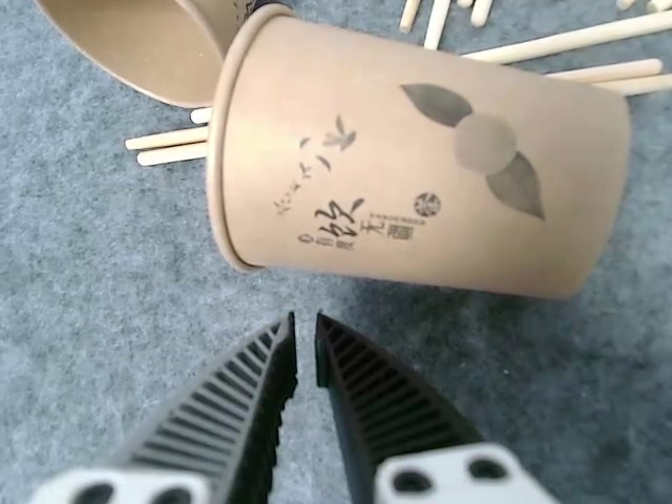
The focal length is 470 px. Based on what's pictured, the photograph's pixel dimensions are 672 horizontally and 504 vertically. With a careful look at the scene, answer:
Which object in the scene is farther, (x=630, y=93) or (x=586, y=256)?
(x=630, y=93)

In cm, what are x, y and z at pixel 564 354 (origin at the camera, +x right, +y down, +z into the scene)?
(6.4, 2.8, 13.2)

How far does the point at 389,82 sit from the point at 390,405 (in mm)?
62

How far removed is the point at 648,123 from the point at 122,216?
0.594 feet

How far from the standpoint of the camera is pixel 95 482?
0.227 feet

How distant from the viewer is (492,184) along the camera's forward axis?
0.09 m

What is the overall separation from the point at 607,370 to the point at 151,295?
0.478ft

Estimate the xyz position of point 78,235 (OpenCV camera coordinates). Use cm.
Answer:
(-9.9, -0.7, 18.4)

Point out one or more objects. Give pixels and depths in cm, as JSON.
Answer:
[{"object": "paper cup", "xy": [419, 189], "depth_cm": 9.2}]

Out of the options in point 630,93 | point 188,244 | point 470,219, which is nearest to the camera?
point 470,219

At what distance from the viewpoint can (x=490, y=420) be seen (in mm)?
132

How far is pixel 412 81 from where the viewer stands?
9.3cm

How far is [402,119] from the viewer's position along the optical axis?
0.09 meters

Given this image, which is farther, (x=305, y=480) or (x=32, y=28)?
(x=32, y=28)

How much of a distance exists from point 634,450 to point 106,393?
16.1 centimetres

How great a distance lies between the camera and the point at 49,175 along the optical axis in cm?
19.6

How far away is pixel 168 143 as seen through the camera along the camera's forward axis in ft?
0.59

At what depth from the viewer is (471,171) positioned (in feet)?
0.29
